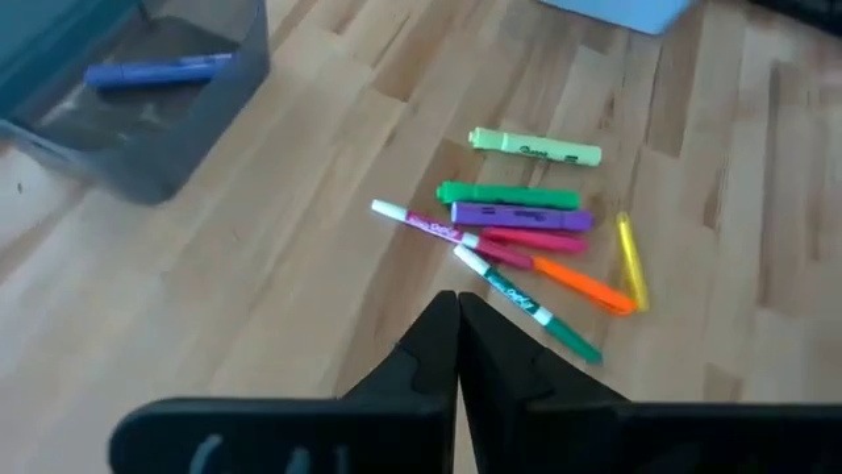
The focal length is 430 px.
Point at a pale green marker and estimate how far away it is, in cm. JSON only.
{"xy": [487, 138], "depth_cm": 37.8}
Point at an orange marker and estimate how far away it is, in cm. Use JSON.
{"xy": [607, 296], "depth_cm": 33.8}
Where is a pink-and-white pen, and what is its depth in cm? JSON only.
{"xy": [384, 208], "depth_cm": 34.3}
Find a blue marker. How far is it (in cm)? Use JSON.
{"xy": [194, 67], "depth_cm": 35.3}
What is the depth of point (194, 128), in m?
0.311
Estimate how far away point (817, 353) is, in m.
0.354
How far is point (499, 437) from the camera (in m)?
0.070
